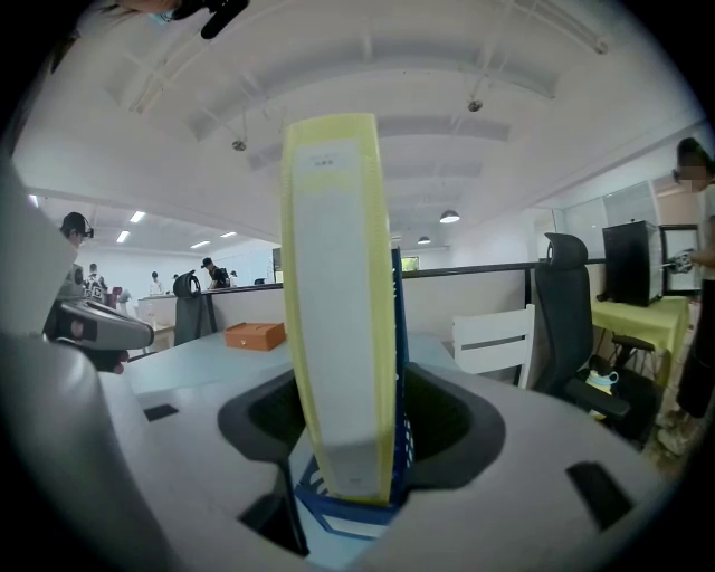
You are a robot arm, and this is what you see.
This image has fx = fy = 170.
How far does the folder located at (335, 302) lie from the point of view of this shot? 6.8 centimetres
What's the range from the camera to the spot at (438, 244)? 556.2 centimetres
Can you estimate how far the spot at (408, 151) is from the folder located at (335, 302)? 402.0 centimetres
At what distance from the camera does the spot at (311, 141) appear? 6.4 centimetres
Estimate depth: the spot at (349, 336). 6.8 centimetres
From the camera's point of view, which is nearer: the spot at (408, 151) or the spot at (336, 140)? the spot at (336, 140)
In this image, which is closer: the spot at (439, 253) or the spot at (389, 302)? the spot at (389, 302)
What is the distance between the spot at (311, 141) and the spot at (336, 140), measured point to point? 1.2 centimetres
